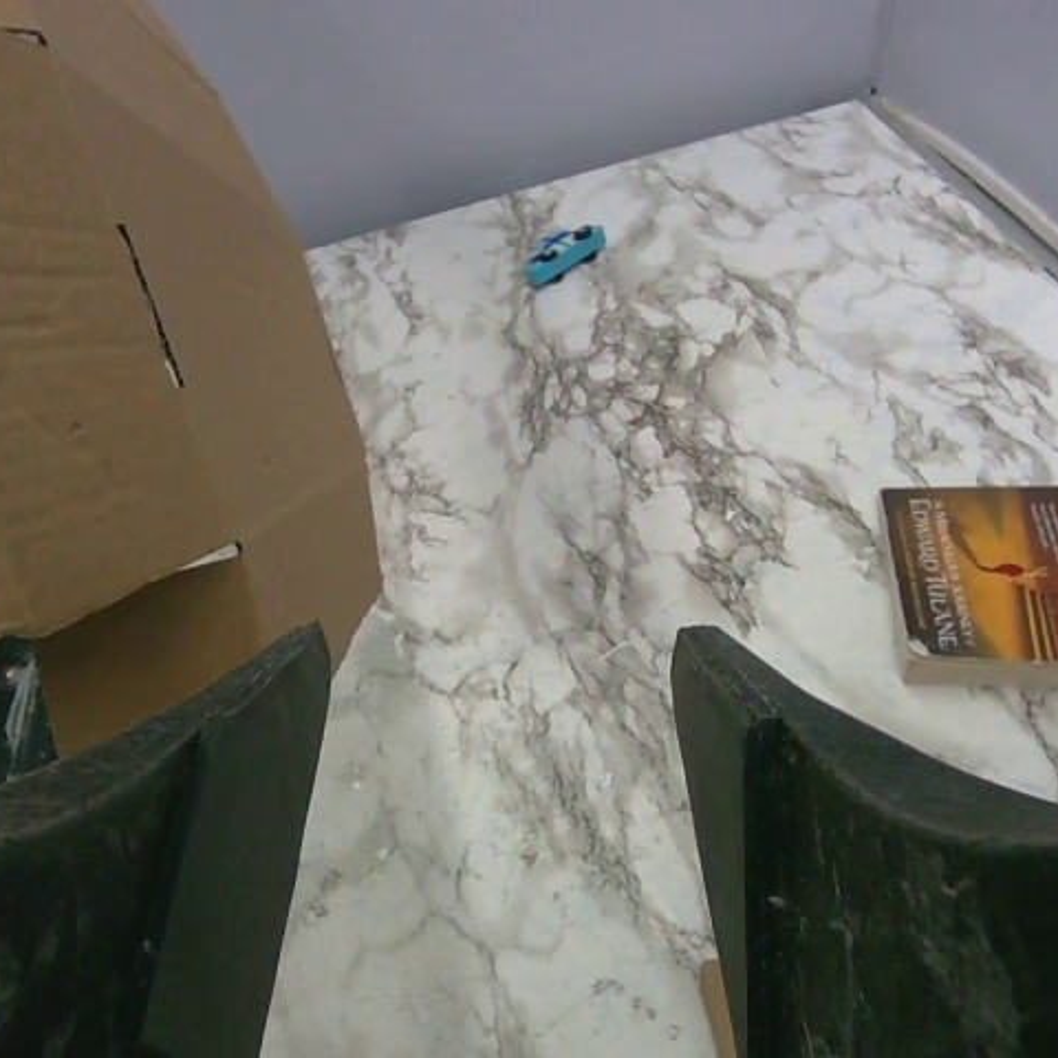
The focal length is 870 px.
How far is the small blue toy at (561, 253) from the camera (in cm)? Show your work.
Physical size ≈ 7.9 cm
Edge pixels: (527, 275), (602, 228)
Size in pixels = √((602 - 527)² + (275 - 228)²) = 89 px
Depth = focal length × physical size / size in pixels = 870 × 7.9 / 89 = 77.2 cm
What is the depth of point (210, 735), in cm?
9.4
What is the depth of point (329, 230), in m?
0.88
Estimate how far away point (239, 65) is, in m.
0.75
